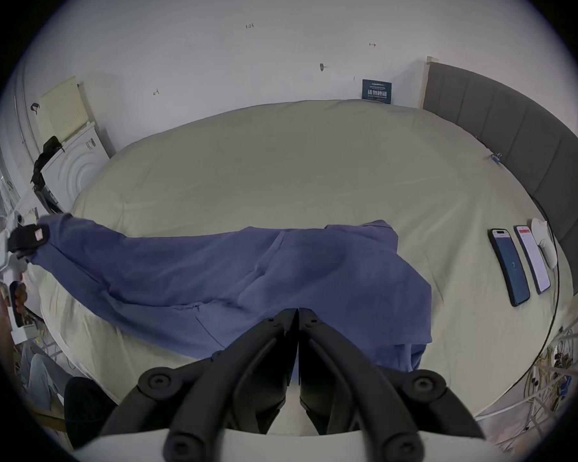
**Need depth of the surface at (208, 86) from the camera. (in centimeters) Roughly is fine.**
74 cm

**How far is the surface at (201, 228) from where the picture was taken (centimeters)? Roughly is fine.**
27 cm

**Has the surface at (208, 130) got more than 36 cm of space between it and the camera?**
Yes

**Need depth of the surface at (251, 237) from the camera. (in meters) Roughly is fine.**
0.23 m

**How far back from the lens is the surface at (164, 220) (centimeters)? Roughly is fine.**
29 cm

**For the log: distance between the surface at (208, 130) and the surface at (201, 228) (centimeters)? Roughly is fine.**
55 cm

